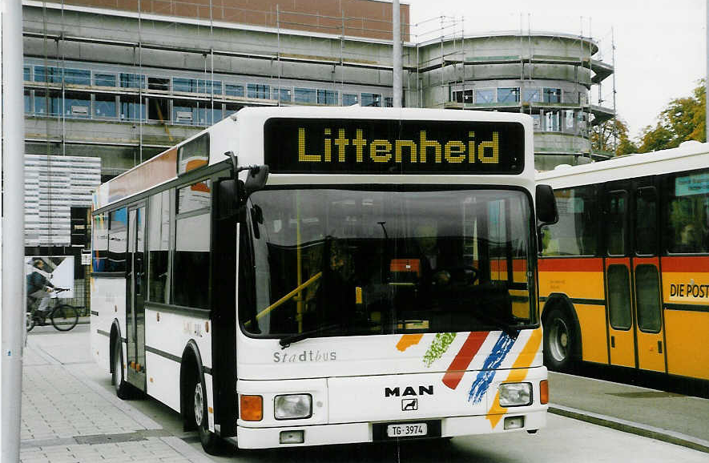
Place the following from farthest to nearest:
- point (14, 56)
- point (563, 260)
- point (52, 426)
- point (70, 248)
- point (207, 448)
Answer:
point (70, 248) → point (563, 260) → point (52, 426) → point (207, 448) → point (14, 56)

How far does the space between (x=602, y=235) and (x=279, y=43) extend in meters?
28.2

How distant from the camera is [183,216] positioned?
918 cm

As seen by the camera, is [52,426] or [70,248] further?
[70,248]

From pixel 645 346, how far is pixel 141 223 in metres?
6.32

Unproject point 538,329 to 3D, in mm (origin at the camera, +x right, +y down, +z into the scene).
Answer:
(1416, 754, 7654)

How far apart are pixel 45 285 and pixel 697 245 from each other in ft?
66.9

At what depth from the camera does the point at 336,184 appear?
24.1 feet

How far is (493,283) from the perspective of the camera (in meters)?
7.58

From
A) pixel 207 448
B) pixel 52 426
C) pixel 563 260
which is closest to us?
pixel 207 448

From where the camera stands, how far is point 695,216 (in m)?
11.5

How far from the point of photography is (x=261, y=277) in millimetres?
7223

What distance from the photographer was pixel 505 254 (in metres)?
7.65

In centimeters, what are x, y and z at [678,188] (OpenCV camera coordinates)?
(388, -51, 1190)

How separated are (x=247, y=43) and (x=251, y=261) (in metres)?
33.0

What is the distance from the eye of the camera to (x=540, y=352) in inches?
302

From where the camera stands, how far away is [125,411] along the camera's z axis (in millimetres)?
11391

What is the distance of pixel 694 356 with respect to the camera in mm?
11440

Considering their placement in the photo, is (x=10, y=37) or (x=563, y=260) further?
(x=563, y=260)

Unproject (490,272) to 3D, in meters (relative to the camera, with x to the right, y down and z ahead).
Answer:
(1.04, 0.31, 7.58)

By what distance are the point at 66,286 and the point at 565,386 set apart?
1951cm

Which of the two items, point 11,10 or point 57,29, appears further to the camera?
point 57,29

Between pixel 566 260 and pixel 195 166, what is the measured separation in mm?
7093
